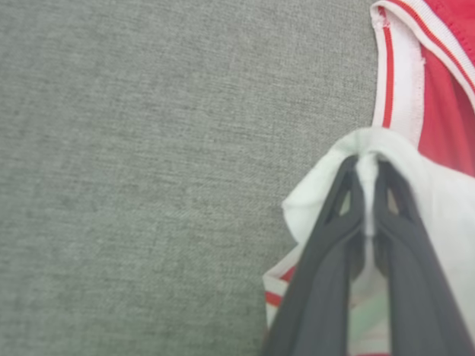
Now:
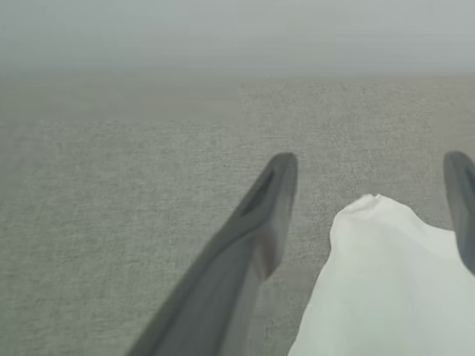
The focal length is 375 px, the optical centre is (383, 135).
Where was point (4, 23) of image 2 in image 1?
out of view
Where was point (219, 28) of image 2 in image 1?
out of view
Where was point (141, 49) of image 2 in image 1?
out of view
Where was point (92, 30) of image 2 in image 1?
out of view
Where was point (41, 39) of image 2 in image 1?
out of view
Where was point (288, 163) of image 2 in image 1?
moved
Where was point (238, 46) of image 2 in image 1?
out of view
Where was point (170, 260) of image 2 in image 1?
out of view
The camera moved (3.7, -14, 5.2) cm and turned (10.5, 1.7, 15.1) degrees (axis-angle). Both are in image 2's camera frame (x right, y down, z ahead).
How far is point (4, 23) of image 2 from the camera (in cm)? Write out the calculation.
Match in image 1: out of view, so can't triangulate
Depth ≈ 36.8 cm
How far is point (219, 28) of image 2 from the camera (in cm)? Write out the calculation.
Match in image 1: out of view, so can't triangulate
Depth ≈ 42.4 cm
